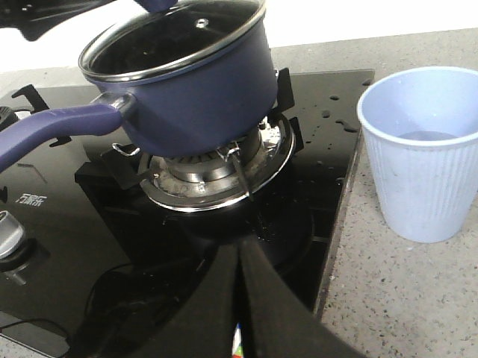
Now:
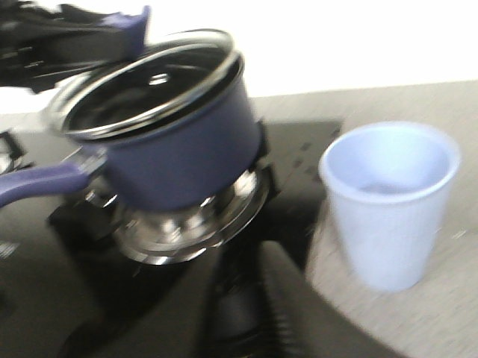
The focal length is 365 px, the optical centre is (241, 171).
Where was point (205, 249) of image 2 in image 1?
[231, 201]
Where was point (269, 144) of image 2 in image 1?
[296, 96]
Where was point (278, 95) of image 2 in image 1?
[304, 46]
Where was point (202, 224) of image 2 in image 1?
[229, 176]
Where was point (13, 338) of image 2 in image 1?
[46, 285]
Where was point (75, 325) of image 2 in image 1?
[106, 273]
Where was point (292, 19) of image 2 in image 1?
out of view
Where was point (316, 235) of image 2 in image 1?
[346, 187]
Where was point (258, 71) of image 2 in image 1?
[283, 19]
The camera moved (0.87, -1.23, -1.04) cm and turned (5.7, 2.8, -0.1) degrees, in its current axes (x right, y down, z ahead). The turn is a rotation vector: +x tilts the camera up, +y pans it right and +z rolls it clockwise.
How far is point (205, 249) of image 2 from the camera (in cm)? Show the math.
In image 1: (231, 201)
Lens distortion: small
Corrected for the turn = (231, 201) rotated by (-5.7, -2.8, 0.1) degrees = (213, 238)
Disparity in y = 238 - 249 = -11 px
Pixels from centre = 238 - 171 = 67 px
Depth = (focal length · move down - pixels from centre · move ahead) / disparity = (365 · (-1.23) - 67 · (-1.04)) / (-11) = (-448.95 - (-69.68)) / (-11) = -379.27 / (-11) = 34.5 cm
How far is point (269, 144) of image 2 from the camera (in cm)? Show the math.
In image 1: (296, 96)
Lens distortion: small
Corrected for the turn = (296, 96) rotated by (-5.7, -2.8, 0.1) degrees = (277, 134)
Disparity in y = 134 - 144 = -10 px
Pixels from centre = 134 - 171 = -37 px
Depth = (focal length · move down - pixels from centre · move ahead) / disparity = (365 · (-1.23) - (-37) · (-1.04)) / (-10) = (-448.95 - 38.48) / (-10) = -487.43 / (-10) = 48.7 cm
